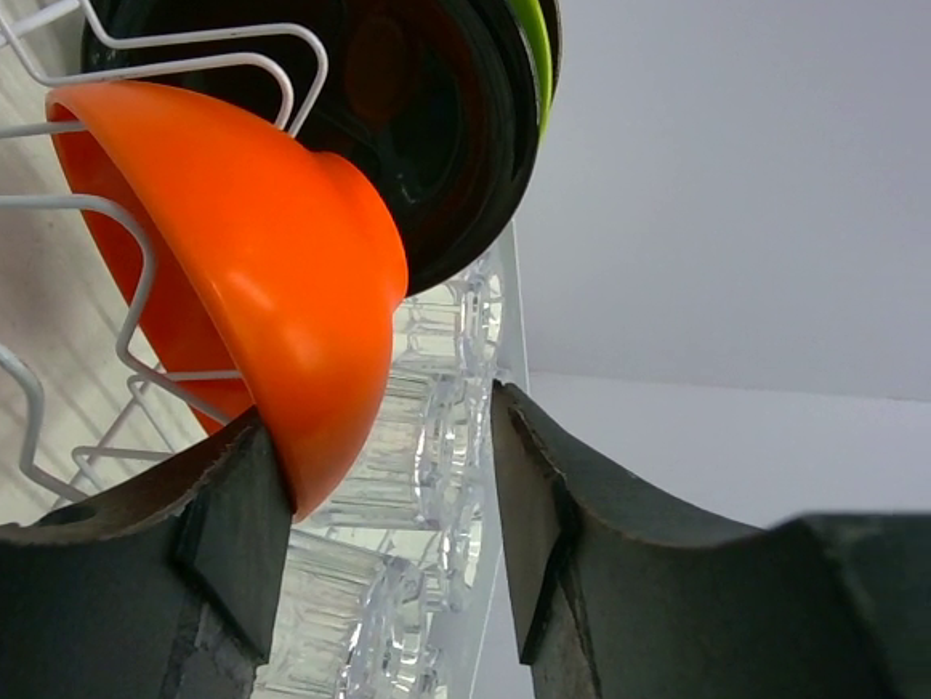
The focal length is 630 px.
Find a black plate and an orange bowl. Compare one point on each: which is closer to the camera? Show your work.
Black plate: at (430, 119), depth ~ 19.2 cm
Orange bowl: at (281, 274), depth ~ 10.6 cm
Depths: 10.6 < 19.2
Closer: orange bowl
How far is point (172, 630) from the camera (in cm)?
7.3
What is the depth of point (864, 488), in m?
0.746
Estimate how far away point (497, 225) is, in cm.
21.2
